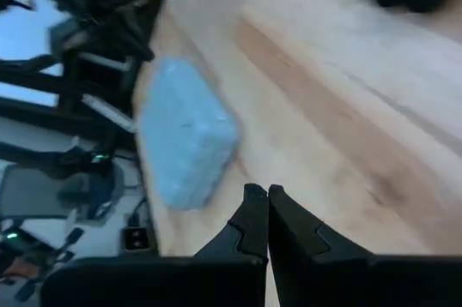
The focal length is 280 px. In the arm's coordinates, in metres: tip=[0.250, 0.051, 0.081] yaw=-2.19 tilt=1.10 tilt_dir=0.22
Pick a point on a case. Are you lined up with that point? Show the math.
Case: at (187, 145)
Spot straight below the gripper: (394, 211)
Gap right in the image ≈ -0.164 m
Gap up in the image ≈ 0.071 m
Image right, in the arm's axes = (cos(yaw), sin(yaw)) = (cos(-2.19), sin(-2.19)) = (-0.580, -0.814)
Image up, in the arm's axes = (-sin(yaw), cos(yaw)) = (0.814, -0.580)
Move = gap right × image right + gap up × image up = -0.164 × (-0.580, -0.814) + 0.071 × (0.814, -0.580) = (0.153, 0.092) m
New position = tip + move = (0.250, 0.051) + (0.153, 0.092) = (0.403, 0.143) m
Length of the move = √(0.153² + 0.092²) = 0.179 m
Lined up (within 0.02 m)? 0.179 ≥ 0.02, so no
